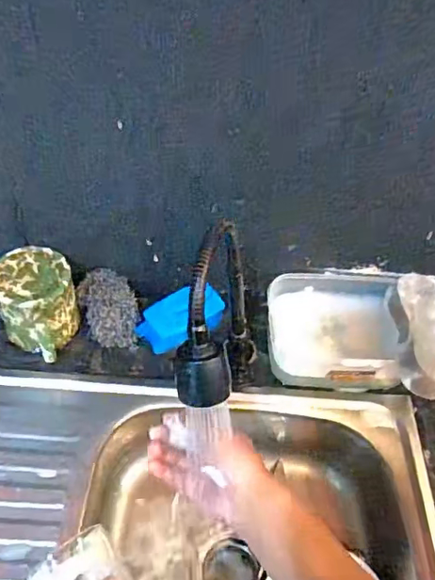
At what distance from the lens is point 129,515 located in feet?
2.16

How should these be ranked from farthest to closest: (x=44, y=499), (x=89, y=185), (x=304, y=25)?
1. (x=89, y=185)
2. (x=304, y=25)
3. (x=44, y=499)

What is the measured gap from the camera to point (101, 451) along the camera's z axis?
0.62m

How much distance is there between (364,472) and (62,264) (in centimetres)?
46.2

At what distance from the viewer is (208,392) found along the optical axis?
444mm

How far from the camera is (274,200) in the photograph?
2.353 feet

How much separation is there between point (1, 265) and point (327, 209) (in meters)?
0.43

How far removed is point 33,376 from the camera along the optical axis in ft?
2.28

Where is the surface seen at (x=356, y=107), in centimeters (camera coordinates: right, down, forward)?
(17.2, -22.7, 68.0)

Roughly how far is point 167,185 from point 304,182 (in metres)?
0.18

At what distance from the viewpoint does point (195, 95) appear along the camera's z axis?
67.0 centimetres

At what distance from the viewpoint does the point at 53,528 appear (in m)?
0.56

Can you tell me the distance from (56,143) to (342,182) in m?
0.38

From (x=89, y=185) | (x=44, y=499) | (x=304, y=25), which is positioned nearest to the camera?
(x=44, y=499)

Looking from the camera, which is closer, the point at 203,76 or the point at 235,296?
the point at 203,76

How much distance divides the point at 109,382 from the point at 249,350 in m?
0.20

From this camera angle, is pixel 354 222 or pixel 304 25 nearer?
pixel 304 25

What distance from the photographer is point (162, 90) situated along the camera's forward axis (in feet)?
2.20

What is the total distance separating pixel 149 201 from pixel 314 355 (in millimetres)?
301

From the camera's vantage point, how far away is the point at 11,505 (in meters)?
0.57

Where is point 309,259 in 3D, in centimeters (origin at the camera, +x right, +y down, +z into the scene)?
(12.6, -4.2, 73.7)

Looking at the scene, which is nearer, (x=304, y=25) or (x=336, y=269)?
(x=304, y=25)

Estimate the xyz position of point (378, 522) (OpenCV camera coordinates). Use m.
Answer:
(0.194, 0.281, 0.634)
